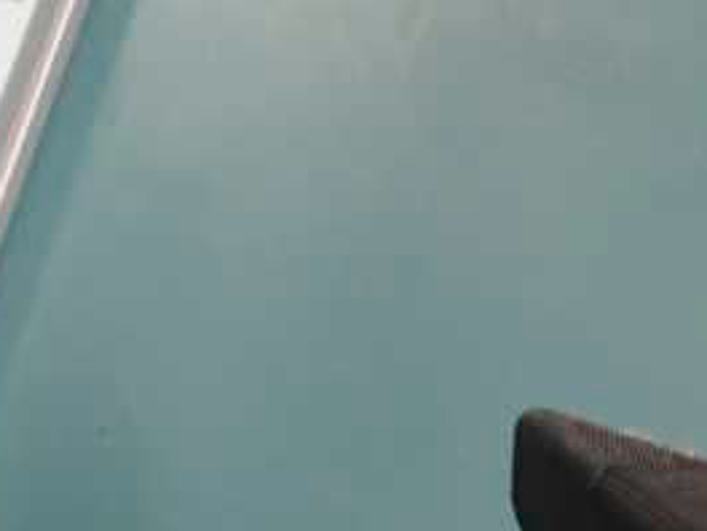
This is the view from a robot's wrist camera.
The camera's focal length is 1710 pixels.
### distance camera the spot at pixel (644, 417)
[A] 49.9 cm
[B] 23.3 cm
B

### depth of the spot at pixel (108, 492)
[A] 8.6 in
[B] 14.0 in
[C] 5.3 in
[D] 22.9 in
A

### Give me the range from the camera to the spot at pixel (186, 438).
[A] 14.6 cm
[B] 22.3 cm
B

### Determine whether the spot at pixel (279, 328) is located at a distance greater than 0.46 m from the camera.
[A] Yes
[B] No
B

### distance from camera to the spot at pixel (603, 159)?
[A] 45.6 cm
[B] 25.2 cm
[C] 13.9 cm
B

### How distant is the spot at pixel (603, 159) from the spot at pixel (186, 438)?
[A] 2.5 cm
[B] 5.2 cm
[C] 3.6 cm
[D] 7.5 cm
D

